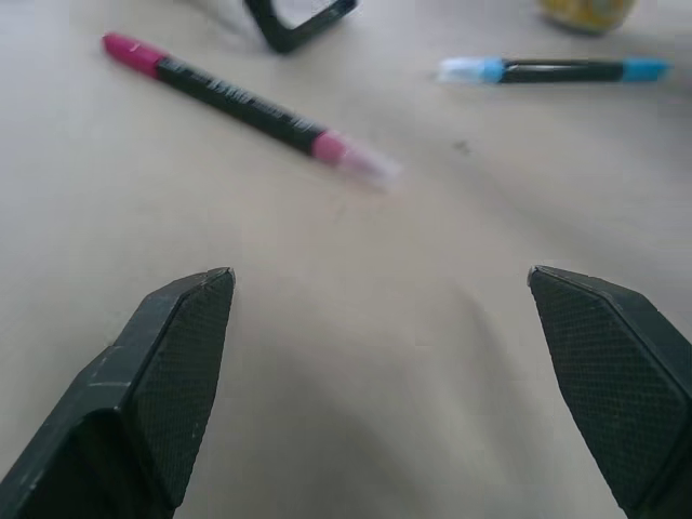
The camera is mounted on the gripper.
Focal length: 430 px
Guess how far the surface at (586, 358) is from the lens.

0.078 meters.

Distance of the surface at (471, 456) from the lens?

0.096 meters.

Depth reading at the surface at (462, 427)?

0.100 meters.

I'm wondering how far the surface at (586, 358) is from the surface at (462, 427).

0.035 meters.

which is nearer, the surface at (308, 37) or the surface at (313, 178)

The surface at (313, 178).

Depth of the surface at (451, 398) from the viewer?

0.104 meters.

